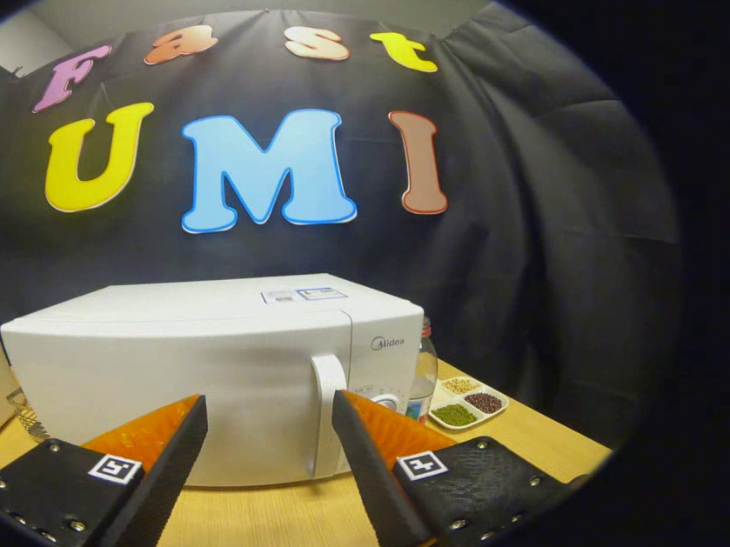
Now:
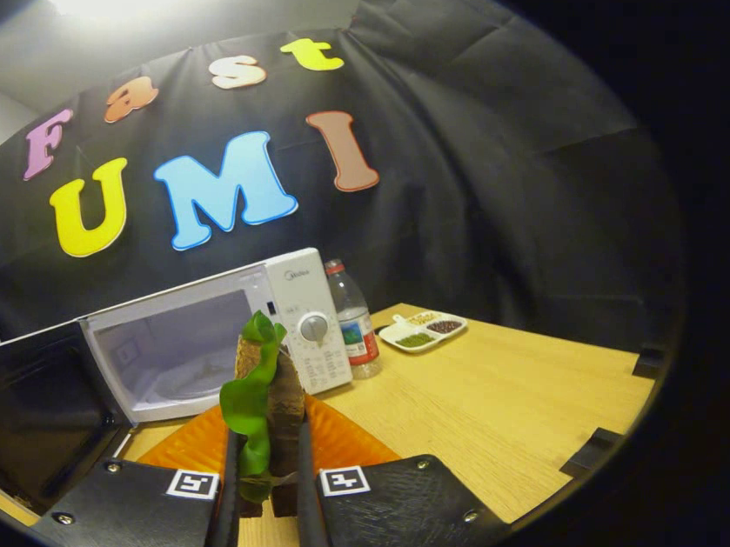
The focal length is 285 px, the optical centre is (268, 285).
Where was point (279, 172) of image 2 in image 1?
[343, 167]
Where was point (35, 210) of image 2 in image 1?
[30, 147]
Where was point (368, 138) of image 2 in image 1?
[446, 157]
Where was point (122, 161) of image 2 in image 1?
[147, 106]
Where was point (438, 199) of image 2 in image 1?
[499, 246]
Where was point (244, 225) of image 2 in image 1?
[283, 221]
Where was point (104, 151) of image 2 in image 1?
[131, 93]
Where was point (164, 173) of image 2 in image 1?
[195, 131]
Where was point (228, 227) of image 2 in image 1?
[261, 218]
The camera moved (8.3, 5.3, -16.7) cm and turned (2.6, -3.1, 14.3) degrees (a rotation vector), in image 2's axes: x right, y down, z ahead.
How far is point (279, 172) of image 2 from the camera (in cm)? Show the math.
Same point in image 1: (343, 167)
Lens distortion: too large to triangulate
Depth by eye ≈ 70.7 cm
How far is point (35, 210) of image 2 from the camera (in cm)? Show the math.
Same point in image 1: (30, 147)
Lens distortion: too large to triangulate
Depth by eye ≈ 71.5 cm
